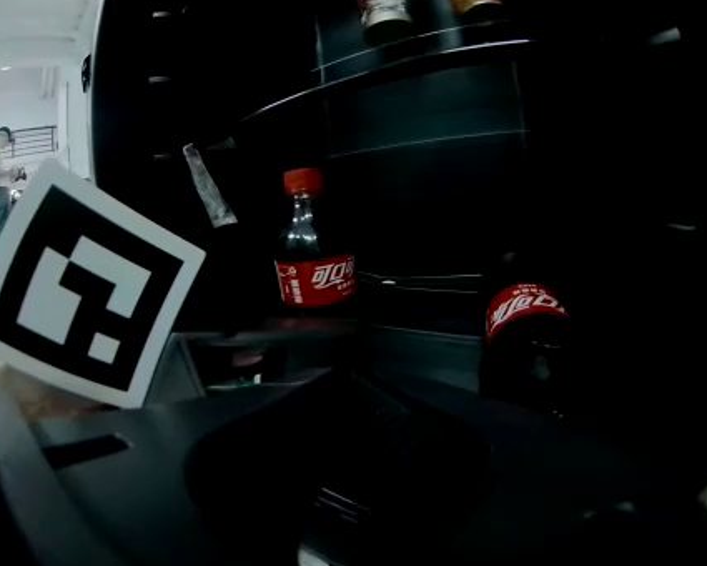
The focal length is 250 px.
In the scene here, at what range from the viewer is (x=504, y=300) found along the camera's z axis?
168 millimetres

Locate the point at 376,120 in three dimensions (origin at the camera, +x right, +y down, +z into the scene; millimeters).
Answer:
(33, -226, 307)

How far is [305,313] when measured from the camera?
17.7 centimetres

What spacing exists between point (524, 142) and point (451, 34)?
16.7cm

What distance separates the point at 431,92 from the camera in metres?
0.262

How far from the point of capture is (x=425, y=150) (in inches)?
11.60

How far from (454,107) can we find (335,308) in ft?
0.946

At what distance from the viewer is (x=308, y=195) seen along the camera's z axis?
166 millimetres

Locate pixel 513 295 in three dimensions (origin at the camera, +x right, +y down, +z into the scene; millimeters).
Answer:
(115, 11, 165)

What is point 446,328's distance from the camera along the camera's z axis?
273mm

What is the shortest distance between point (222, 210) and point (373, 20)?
0.274 meters

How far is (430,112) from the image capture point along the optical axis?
273 millimetres

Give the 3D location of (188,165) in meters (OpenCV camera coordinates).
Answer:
(-0.147, -0.100, 0.184)

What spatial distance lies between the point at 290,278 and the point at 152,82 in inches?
8.14

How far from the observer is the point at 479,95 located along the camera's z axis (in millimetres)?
238

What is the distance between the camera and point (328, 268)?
0.167 meters
